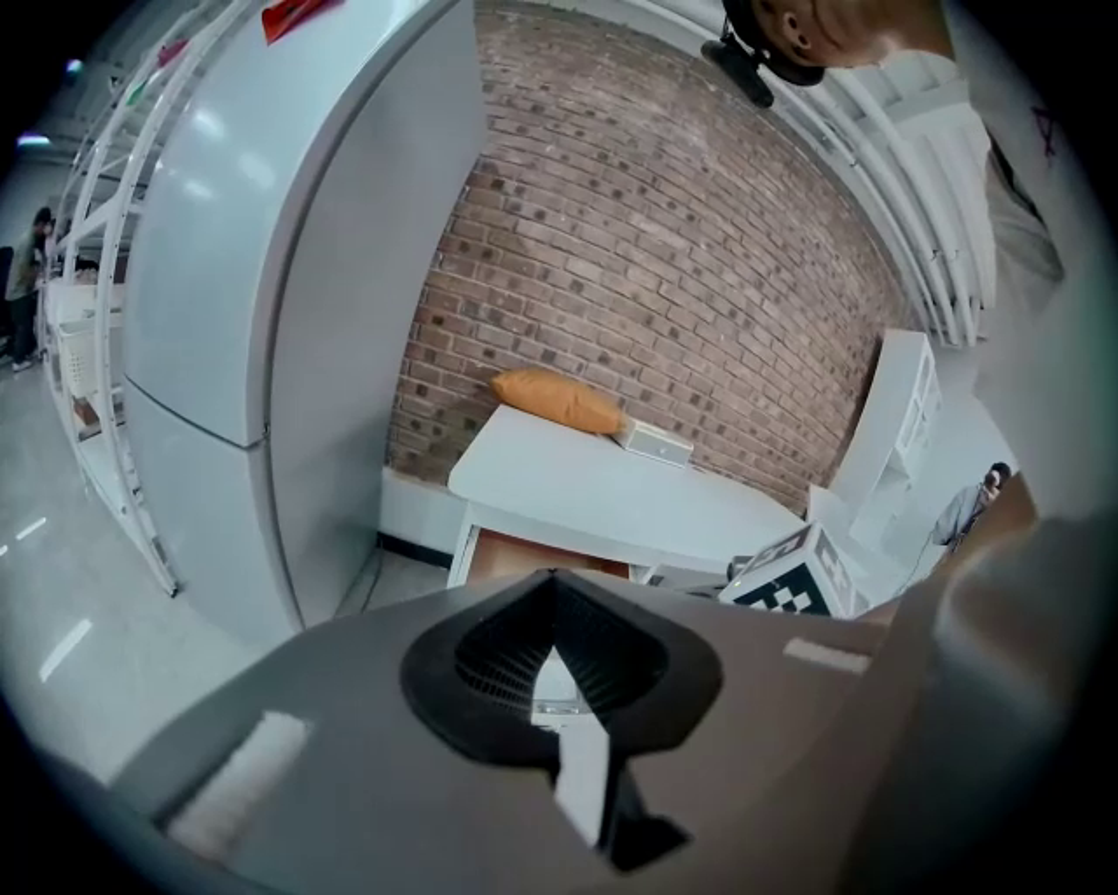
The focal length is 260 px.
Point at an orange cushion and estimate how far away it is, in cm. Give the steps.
Position in the image: (542, 392)
Opposite edges: (497, 376), (622, 421)
Size in pixels = √((622 − 497)² + (421 − 376)²) = 133 px
True size ≈ 35.8 cm
Depth = focal length × true size / size in pixels = 260 × 35.8 / 133 = 70.0 cm
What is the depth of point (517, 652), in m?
0.082
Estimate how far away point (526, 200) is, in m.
0.643
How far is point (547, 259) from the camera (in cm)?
71.6
